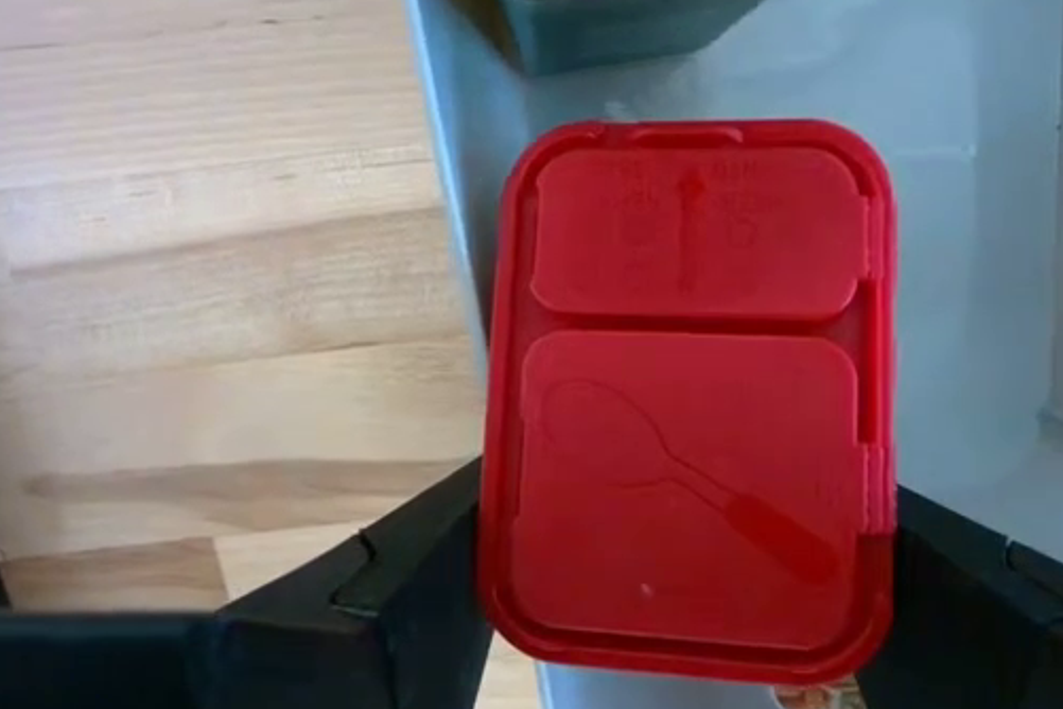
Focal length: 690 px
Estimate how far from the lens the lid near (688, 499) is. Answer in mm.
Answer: 76 mm.
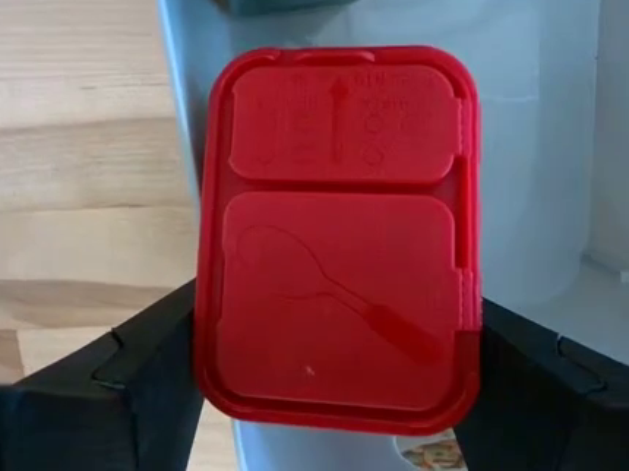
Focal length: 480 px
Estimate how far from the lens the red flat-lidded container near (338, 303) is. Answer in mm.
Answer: 77 mm.
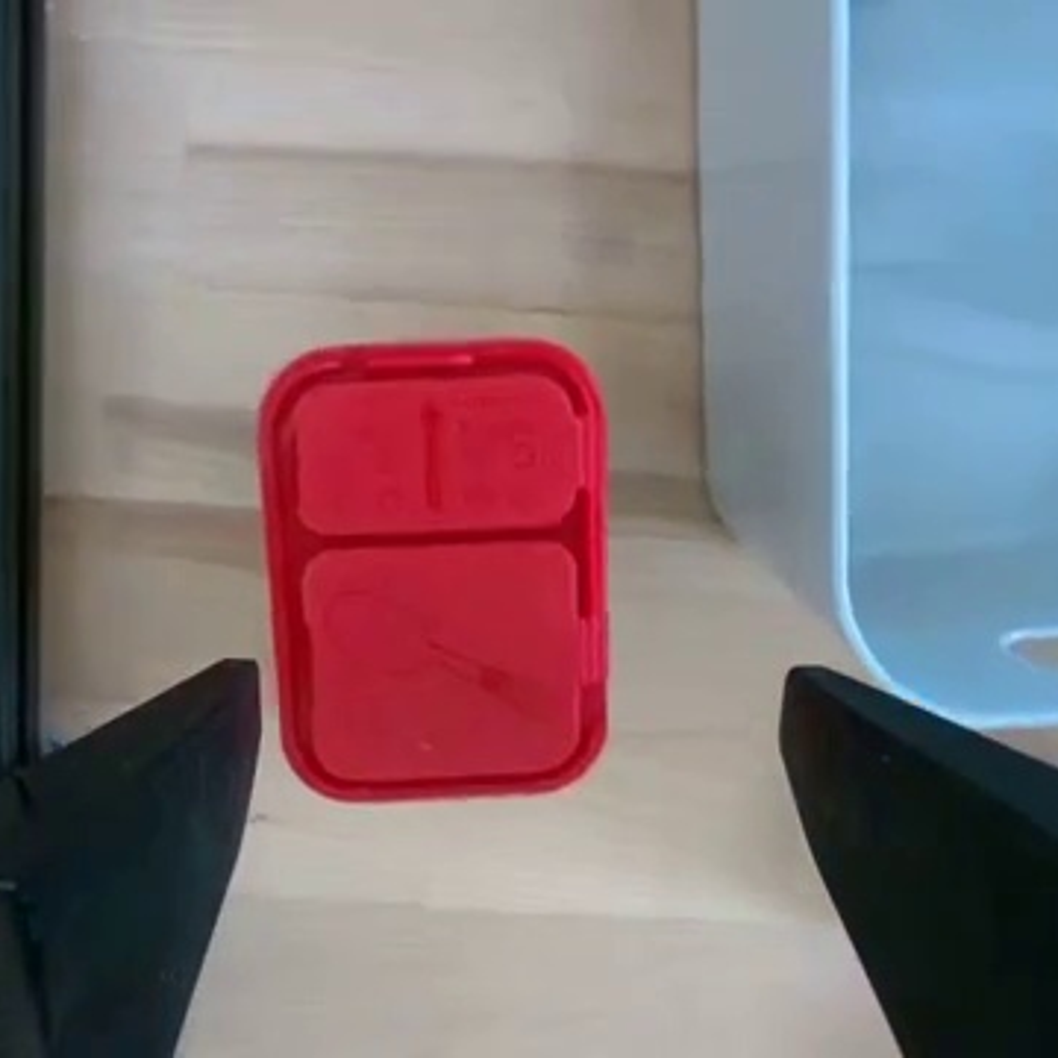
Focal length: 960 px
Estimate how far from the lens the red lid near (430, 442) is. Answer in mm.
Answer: 131 mm.
